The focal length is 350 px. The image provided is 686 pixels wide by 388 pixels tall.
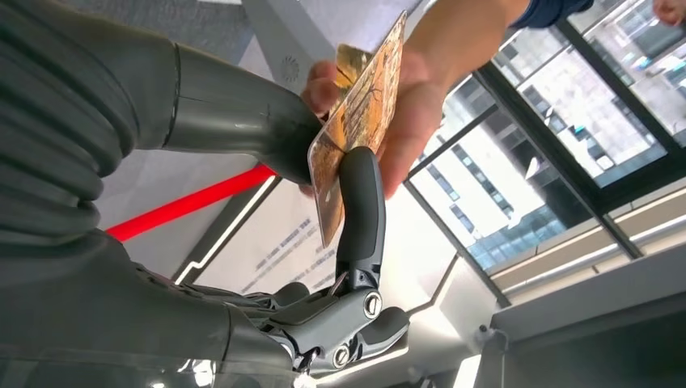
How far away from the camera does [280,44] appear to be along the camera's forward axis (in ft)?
3.768

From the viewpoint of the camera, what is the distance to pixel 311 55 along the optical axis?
43.54 inches
